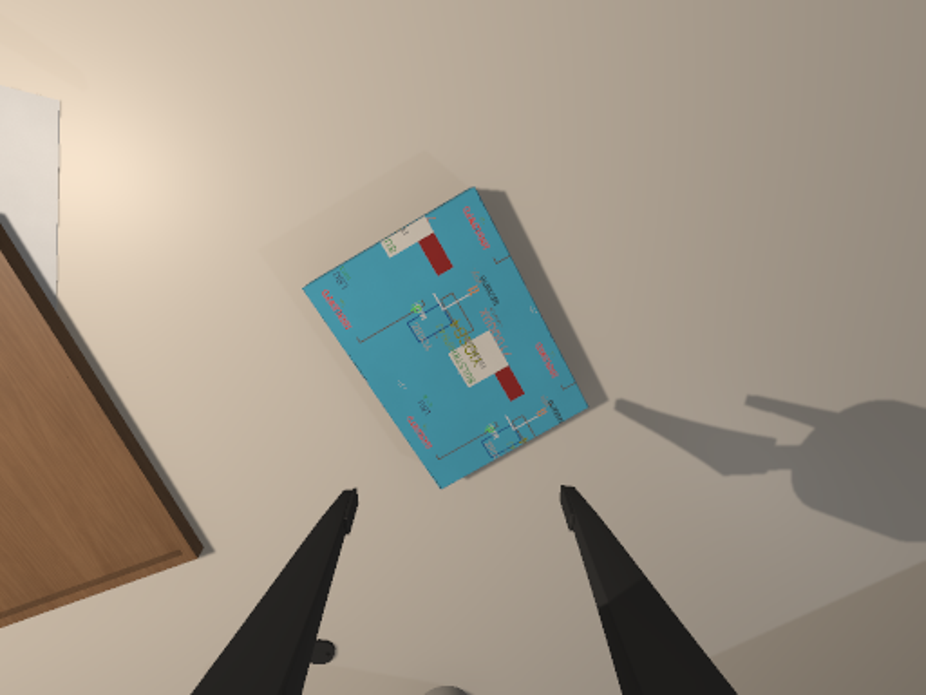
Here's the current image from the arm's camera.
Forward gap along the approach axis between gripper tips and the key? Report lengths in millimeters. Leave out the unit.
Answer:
147
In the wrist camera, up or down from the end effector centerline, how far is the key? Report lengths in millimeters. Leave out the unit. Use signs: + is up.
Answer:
-286
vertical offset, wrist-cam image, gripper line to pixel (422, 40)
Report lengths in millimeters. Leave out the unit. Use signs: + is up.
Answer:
181
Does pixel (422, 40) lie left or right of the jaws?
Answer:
left
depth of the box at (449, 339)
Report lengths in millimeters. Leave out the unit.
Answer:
315
